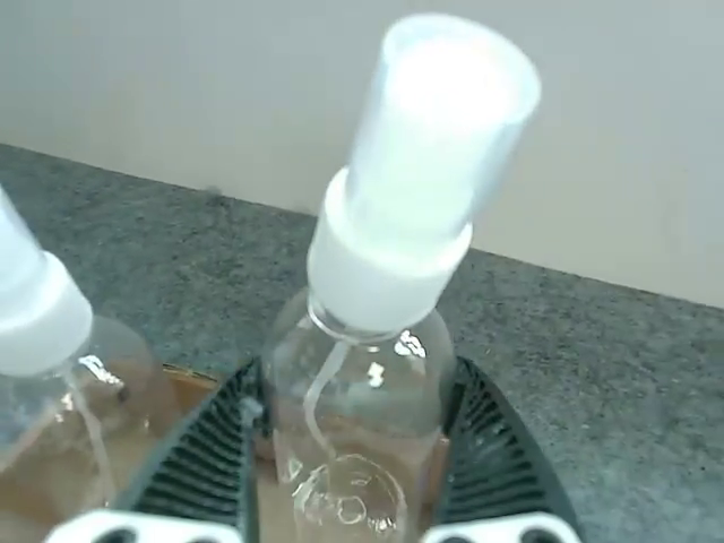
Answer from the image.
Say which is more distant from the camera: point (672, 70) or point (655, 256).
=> Point (655, 256) is further away.
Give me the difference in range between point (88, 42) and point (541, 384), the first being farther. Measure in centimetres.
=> Approximately 6.3 cm.
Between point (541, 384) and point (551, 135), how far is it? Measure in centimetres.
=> That's roughly 12.0 cm.
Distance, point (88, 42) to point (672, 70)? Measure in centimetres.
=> Estimated: 31.0 cm.
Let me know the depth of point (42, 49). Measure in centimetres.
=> The depth is 31.4 cm.
